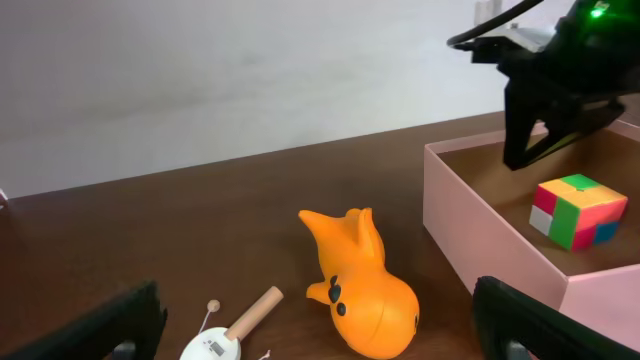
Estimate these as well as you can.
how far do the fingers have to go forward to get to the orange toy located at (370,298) about 94 millimetres
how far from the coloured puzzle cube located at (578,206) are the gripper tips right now about 299 millimetres
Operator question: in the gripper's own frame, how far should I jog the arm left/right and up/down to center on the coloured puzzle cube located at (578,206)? 229 millimetres to the right, then 74 millimetres down
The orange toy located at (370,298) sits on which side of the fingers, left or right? right
